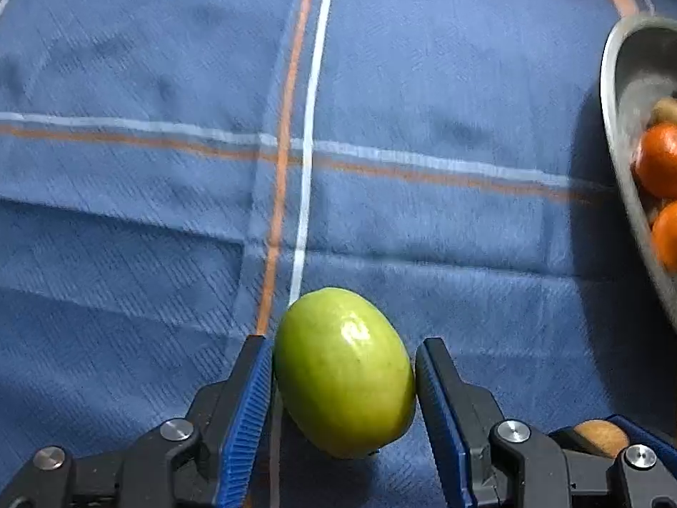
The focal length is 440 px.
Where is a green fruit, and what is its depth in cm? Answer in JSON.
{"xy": [345, 381], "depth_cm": 10.6}
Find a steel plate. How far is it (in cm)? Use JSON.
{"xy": [654, 56], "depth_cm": 20.0}
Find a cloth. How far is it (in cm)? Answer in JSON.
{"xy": [36, 210], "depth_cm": 16.0}
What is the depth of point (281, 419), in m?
0.149
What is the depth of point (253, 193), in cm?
17.2
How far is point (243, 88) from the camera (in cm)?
18.5
